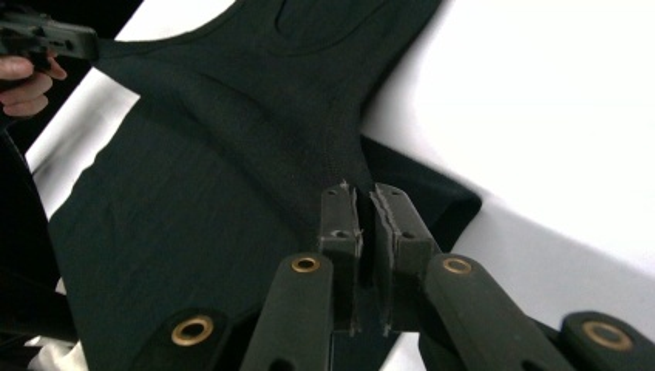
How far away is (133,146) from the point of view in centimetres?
32.2

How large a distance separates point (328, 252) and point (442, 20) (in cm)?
17.0

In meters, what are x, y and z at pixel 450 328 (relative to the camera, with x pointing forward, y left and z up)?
(0.053, -0.019, -0.023)

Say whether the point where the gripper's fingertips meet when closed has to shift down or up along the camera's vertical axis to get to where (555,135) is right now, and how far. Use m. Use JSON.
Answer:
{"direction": "up", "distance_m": 0.027}

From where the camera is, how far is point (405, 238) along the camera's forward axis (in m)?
0.074

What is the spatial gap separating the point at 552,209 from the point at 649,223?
0.087 ft

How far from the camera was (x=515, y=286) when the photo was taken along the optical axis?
121 millimetres

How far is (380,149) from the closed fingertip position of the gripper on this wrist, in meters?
0.071

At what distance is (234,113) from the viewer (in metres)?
0.231

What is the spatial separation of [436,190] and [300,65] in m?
0.140

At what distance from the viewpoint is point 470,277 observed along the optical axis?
64mm

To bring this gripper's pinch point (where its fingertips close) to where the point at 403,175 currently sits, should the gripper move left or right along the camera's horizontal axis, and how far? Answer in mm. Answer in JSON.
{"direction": "right", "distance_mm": 28}

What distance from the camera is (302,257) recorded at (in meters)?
0.072

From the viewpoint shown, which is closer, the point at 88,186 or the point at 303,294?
the point at 303,294

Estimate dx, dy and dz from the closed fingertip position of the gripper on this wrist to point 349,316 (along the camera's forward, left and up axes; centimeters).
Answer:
(-3.4, 0.4, -2.4)

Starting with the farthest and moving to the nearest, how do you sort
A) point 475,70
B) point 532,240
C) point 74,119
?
1. point 74,119
2. point 475,70
3. point 532,240

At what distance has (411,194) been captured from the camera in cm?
15.2

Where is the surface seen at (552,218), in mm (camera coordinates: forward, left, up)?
(124, -84, -12)

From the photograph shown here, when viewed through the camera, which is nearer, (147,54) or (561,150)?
(561,150)

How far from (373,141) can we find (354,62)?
59mm

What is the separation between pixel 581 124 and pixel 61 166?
509mm

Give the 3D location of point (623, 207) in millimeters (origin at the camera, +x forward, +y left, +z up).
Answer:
(114, -101, -8)

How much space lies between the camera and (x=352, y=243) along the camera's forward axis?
0.076 meters

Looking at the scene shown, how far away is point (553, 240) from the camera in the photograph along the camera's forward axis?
12.1 centimetres

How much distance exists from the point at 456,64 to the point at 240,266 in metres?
0.160

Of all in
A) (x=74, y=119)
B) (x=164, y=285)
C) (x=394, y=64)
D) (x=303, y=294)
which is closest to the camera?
(x=303, y=294)

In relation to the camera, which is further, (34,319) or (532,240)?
(34,319)
